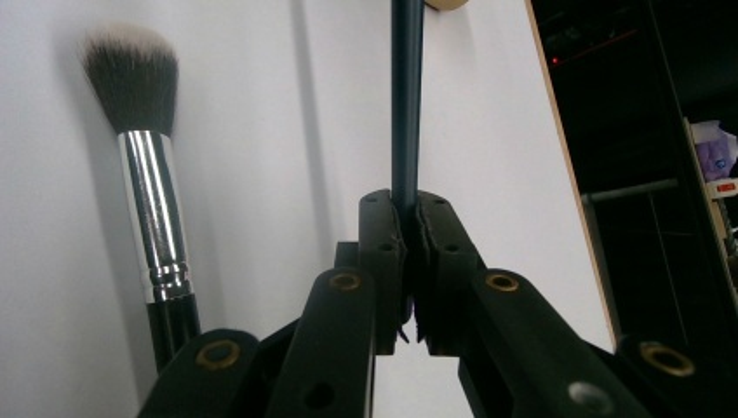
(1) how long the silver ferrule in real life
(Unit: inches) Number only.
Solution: 1.8
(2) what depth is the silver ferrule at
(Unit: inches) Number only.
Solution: 4.0
